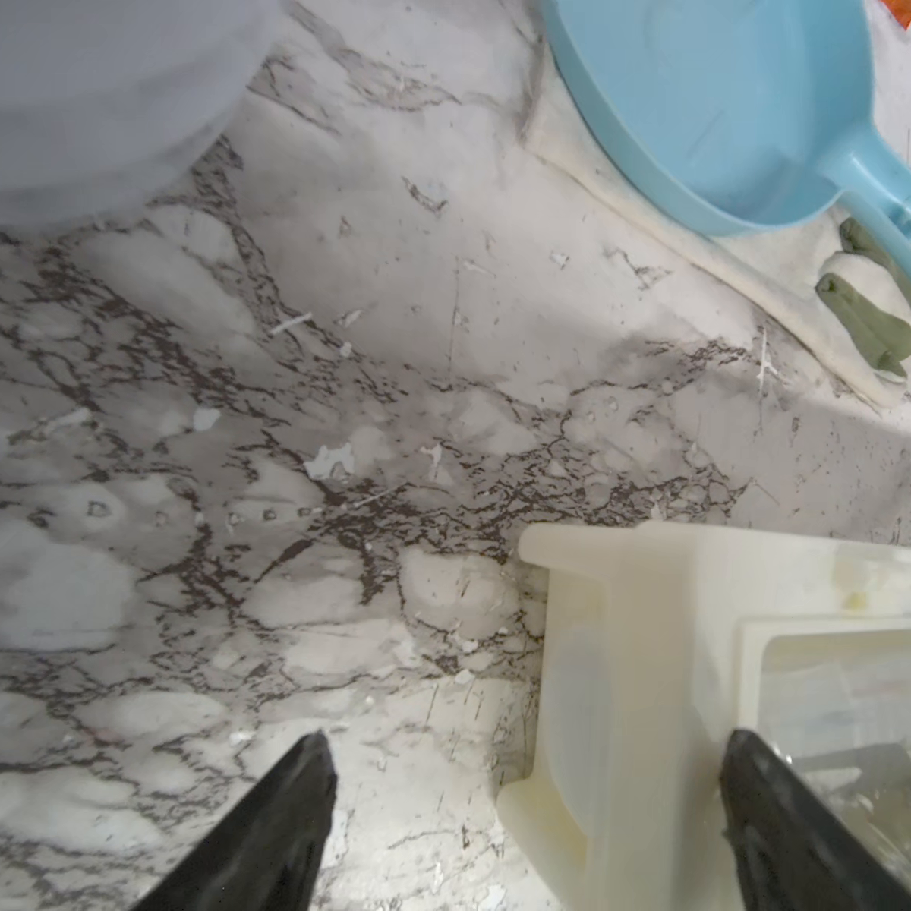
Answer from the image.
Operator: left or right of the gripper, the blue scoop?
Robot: I'd say right.
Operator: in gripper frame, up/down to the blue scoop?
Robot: The blue scoop is 12.0 cm up.
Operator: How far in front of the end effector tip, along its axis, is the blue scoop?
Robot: About 18.4 cm along the axis.
